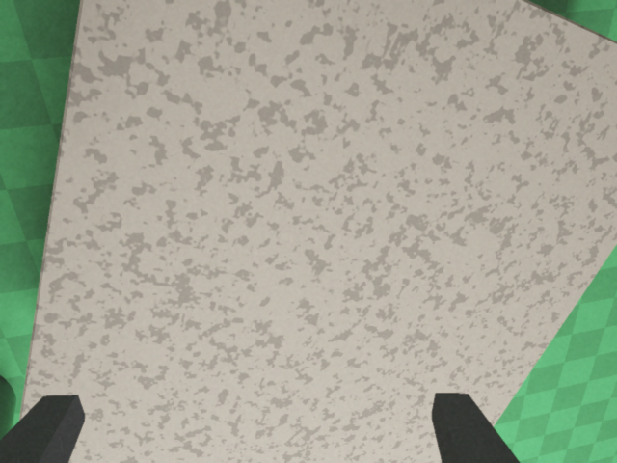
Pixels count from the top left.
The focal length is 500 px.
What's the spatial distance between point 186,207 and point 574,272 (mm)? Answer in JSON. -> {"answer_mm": 154}
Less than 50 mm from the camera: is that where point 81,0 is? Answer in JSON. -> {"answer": false}
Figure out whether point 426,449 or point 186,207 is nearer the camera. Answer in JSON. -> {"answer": "point 186,207"}
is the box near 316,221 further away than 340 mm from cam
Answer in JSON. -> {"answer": false}
